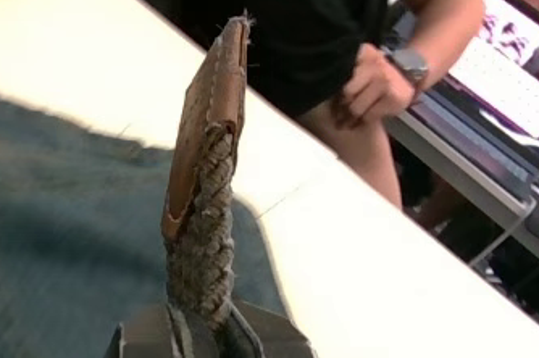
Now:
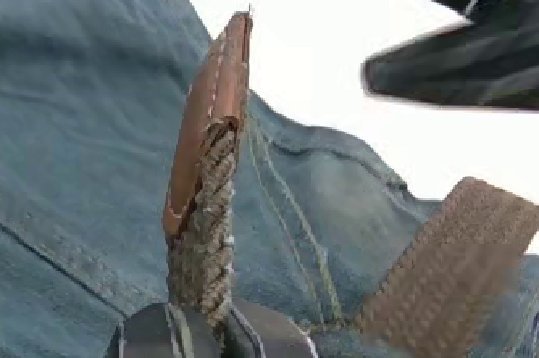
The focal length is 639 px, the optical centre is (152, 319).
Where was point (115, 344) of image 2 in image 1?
on the gripper
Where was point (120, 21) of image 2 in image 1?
hidden
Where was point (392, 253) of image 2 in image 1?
out of view
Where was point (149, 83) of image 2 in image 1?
hidden
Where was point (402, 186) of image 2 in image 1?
out of view
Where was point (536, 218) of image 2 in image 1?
out of view
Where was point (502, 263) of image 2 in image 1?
out of view
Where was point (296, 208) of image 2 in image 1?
out of view
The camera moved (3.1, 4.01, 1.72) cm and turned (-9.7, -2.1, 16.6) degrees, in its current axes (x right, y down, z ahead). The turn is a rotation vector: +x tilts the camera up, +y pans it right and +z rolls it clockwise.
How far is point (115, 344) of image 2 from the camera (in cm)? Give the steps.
Match in image 1: it moves with the camera, so can't triangulate
Depth ≈ 7.6 cm
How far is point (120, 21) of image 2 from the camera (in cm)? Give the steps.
Match in image 1: hidden, so can't triangulate
Depth ≈ 27.8 cm
